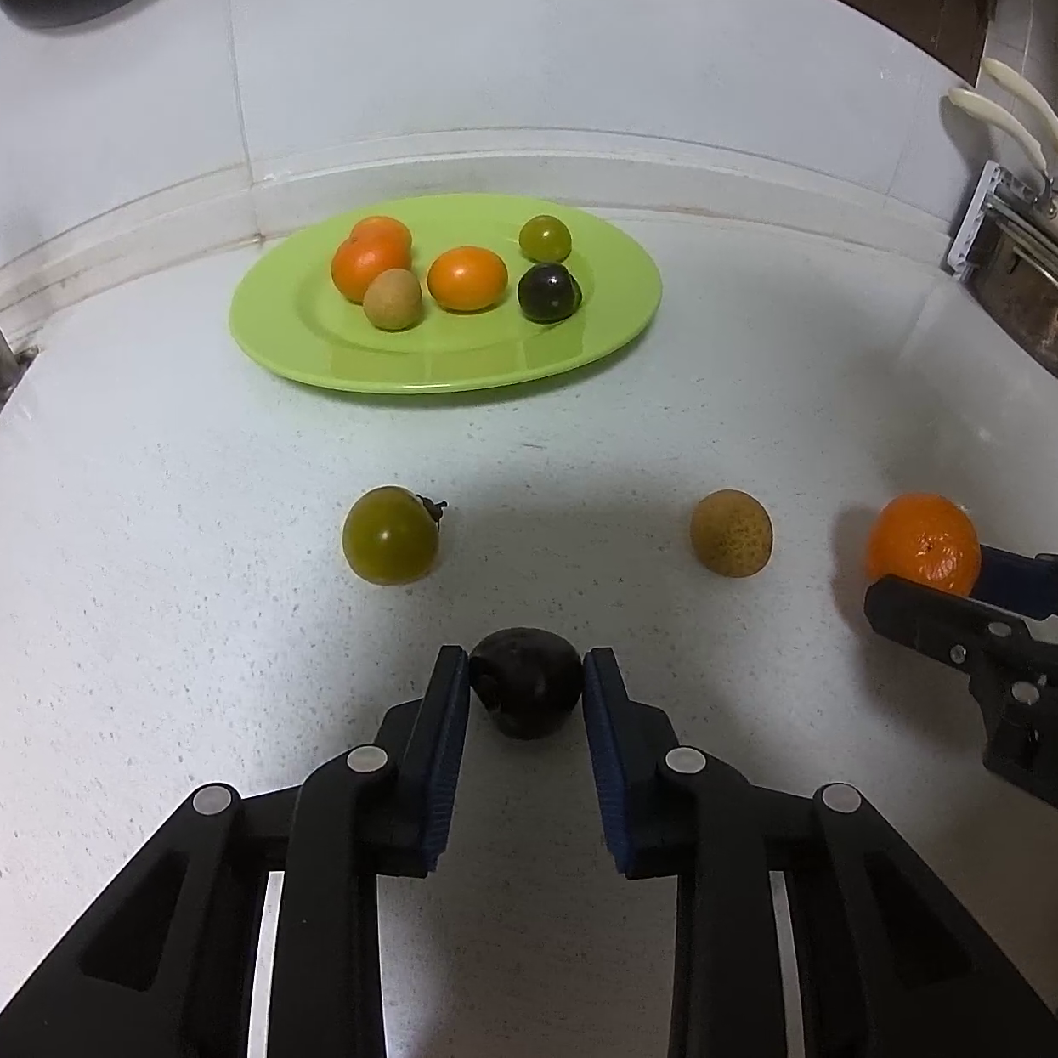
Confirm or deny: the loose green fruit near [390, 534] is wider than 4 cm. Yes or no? no
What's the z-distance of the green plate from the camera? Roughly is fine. 21 cm
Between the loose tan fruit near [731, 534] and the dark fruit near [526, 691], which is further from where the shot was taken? the loose tan fruit
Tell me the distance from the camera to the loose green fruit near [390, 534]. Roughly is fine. 14 cm
